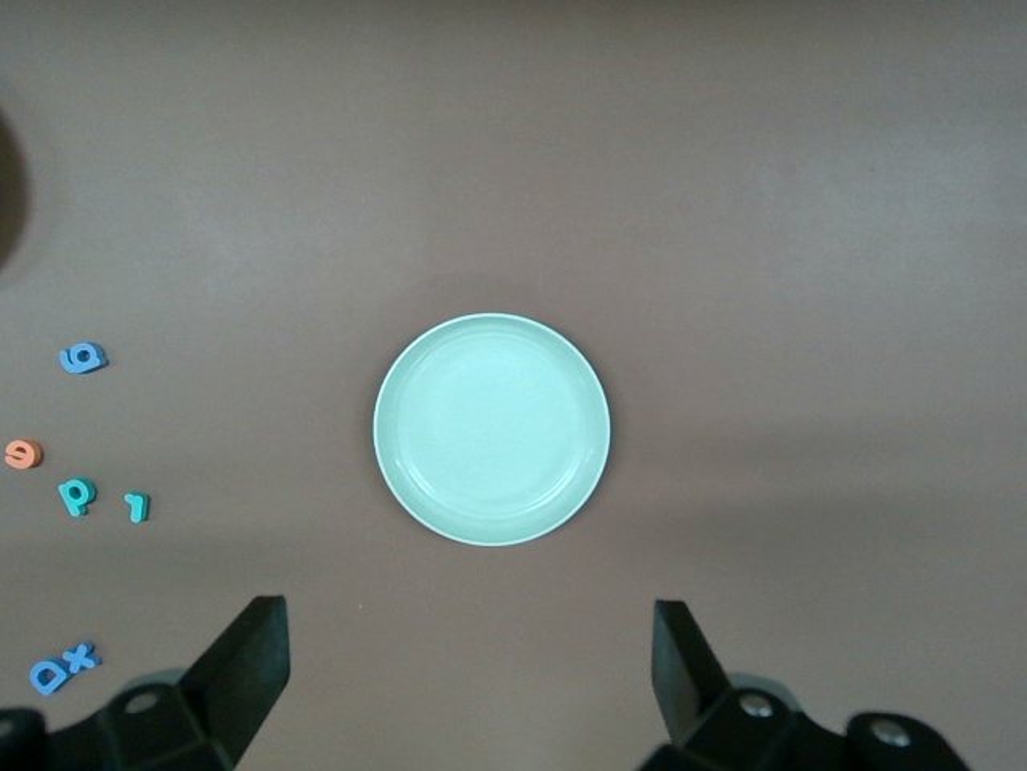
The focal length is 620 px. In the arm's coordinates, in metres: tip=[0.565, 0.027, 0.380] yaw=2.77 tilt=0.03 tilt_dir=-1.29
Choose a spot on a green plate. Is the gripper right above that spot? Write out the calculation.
Green plate: at (490, 410)
Going straight down, the gripper lands at: (508, 416)
Gap right in the image ≈ -0.016 m
Gap up in the image ≈ 0.006 m
Image right, in the arm's axes = (cos(yaw), sin(yaw)) = (cos(2.77), sin(2.77)) = (-0.932, 0.363)
Image up, in the arm's axes = (-sin(yaw), cos(yaw)) = (-0.363, -0.932)
Move = gap right × image right + gap up × image up = -0.016 × (-0.932, 0.363) + 0.006 × (-0.363, -0.932) = (0.013, -0.011) m
Goal = tip + move = (0.565, 0.027) + (0.013, -0.011) = (0.578, 0.016) m
Length of the move = √(0.013² + (-0.011)²) = 0.017 m
Lined up (within 0.02 m)? 0.017 < 0.02, so yes
